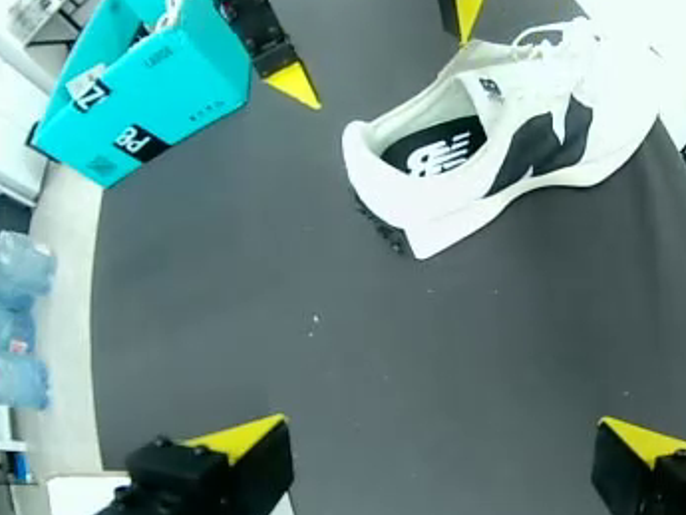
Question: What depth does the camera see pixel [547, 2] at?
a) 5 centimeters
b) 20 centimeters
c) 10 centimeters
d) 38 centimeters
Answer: d)

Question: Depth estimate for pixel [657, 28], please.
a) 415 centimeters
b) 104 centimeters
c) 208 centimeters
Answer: b)

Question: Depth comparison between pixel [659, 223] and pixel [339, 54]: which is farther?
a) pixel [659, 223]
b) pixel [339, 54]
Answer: b)

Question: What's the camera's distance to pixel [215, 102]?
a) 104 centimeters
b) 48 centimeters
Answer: b)

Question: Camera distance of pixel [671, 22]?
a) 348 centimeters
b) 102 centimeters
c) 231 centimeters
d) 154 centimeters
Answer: b)

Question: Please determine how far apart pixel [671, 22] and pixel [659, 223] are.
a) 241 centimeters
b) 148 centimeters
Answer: b)

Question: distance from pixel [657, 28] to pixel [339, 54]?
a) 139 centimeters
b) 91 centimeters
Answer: a)

